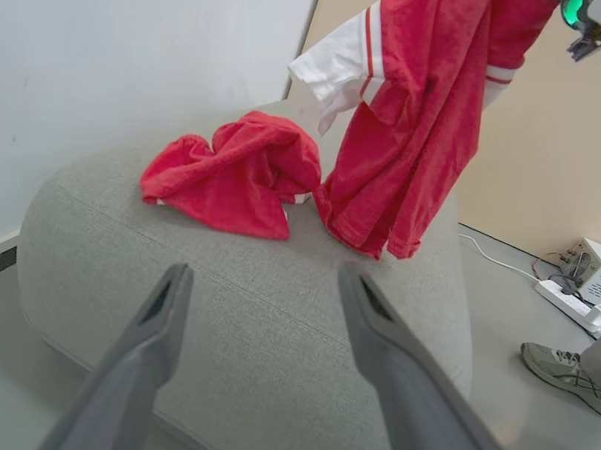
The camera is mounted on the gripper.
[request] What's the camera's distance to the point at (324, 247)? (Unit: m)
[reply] The camera is 0.414 meters from the point at (324, 247).
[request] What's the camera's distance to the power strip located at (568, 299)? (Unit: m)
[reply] The camera is 1.113 meters from the power strip located at (568, 299).
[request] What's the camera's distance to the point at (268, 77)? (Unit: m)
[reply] The camera is 1.389 meters from the point at (268, 77).
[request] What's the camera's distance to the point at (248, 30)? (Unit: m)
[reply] The camera is 1.103 meters from the point at (248, 30).
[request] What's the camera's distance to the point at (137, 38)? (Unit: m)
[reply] The camera is 0.714 meters from the point at (137, 38).
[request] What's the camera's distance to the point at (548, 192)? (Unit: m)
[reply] The camera is 1.311 meters from the point at (548, 192).
